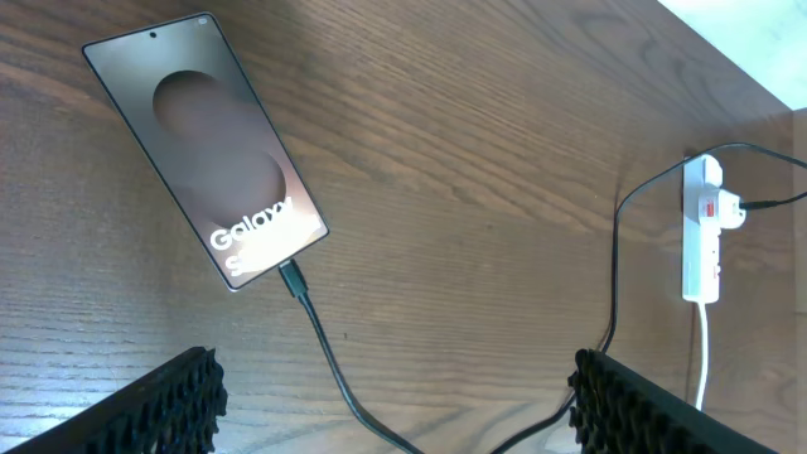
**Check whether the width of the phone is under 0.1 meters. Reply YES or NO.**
YES

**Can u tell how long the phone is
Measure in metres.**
Around 0.161 meters

